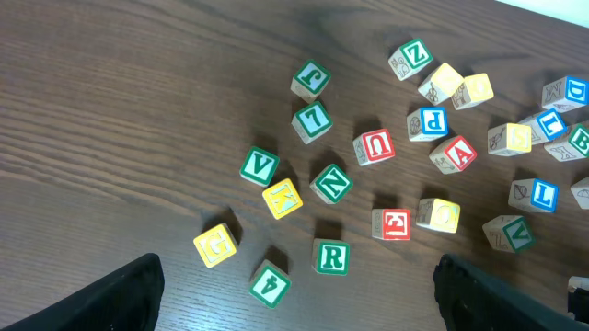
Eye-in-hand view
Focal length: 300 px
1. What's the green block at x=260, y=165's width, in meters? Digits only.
0.030
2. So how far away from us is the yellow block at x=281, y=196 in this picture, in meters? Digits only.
0.287
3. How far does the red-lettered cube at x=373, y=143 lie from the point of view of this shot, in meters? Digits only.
0.307
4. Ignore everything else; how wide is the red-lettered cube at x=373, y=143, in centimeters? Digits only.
3.8
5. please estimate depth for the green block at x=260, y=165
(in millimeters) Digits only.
289
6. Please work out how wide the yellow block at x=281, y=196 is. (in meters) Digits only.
0.030
